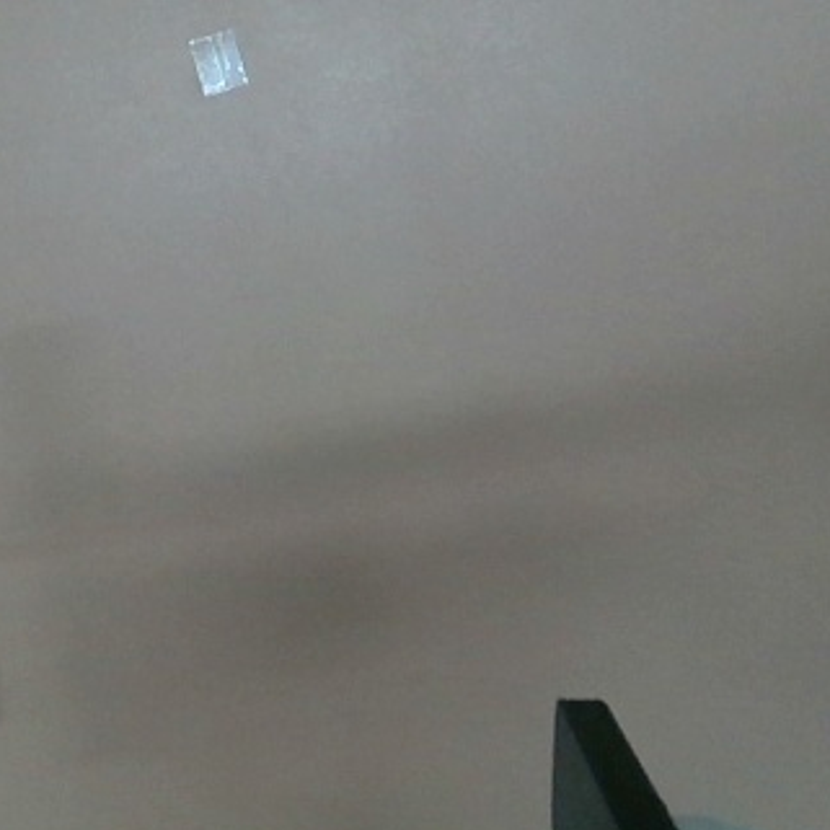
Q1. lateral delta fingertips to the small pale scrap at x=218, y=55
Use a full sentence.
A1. Centering the tool tip on the small pale scrap at x=218, y=55 calls for a sideways translation of 4.7 centimeters to the left.

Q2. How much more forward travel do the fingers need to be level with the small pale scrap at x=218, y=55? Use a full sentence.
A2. Along where the gripper points, the separation between its tips and the small pale scrap at x=218, y=55 is 38.4 centimeters.

